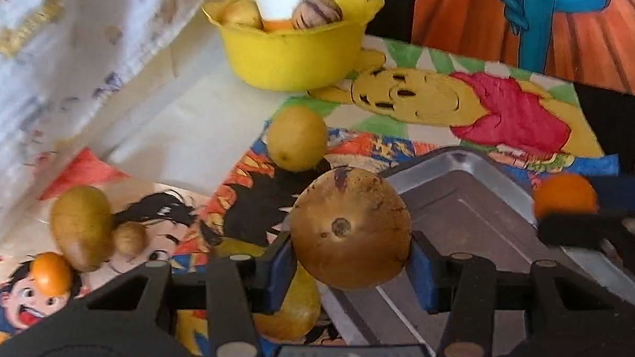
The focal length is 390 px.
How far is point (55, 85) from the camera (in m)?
0.230
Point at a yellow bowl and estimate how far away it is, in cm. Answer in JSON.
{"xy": [287, 58], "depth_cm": 40.5}
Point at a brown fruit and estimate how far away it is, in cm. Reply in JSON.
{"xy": [348, 221], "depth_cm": 13.5}
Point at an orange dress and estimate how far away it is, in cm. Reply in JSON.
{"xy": [612, 46], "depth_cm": 68.9}
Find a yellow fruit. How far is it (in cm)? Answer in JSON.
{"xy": [296, 135], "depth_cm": 32.2}
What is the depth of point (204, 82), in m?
0.474
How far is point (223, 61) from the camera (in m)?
0.520
